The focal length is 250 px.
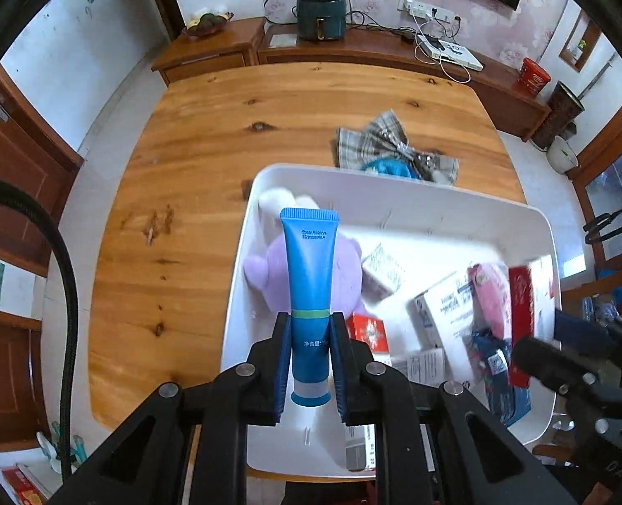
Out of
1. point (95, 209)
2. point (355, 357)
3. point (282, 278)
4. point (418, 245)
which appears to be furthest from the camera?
point (95, 209)

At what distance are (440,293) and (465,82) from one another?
1.202 meters

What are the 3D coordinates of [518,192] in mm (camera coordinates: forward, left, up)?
(269, -303, 89)

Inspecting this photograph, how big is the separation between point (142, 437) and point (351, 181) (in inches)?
8.27

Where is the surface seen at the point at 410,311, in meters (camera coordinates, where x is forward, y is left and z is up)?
(0.233, -0.098, -0.058)

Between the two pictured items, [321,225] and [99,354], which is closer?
[321,225]

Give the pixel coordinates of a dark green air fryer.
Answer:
(320,12)

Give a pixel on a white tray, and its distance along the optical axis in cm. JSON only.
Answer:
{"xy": [390, 186], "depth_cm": 20.6}

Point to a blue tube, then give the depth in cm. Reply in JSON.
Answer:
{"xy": [310, 269], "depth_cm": 11.3}

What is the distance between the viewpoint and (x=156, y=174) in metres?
0.281

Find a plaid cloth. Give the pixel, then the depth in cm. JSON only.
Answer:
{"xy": [386, 141], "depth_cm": 28.0}

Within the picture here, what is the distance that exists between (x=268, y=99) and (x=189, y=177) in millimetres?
161

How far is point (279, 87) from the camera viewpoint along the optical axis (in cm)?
32.7

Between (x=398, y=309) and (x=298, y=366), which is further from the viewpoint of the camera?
(x=398, y=309)

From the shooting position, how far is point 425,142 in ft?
0.943

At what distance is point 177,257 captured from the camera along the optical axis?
0.809 ft

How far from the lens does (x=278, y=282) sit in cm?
18.5

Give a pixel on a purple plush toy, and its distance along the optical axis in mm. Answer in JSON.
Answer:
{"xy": [349, 269], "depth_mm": 201}

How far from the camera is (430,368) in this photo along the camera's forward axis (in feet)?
0.617

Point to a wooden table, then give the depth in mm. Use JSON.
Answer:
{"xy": [225, 144], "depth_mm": 291}

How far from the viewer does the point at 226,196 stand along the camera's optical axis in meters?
0.267

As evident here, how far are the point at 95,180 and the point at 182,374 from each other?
1.488 meters

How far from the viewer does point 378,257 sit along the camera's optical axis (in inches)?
8.45
